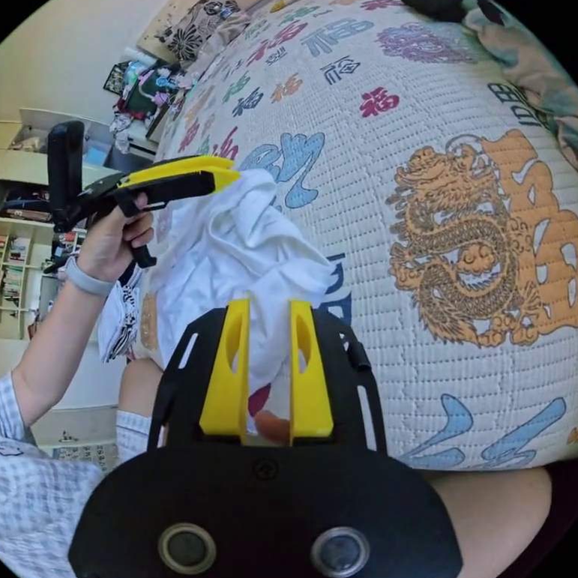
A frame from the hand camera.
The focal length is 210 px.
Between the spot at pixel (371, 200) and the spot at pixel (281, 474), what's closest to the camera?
spot at pixel (281, 474)
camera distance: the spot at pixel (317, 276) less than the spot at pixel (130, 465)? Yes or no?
No
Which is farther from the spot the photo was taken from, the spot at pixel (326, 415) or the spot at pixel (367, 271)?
spot at pixel (367, 271)
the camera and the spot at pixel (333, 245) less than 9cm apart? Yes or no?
No
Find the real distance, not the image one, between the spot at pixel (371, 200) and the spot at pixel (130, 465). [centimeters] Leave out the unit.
21.0
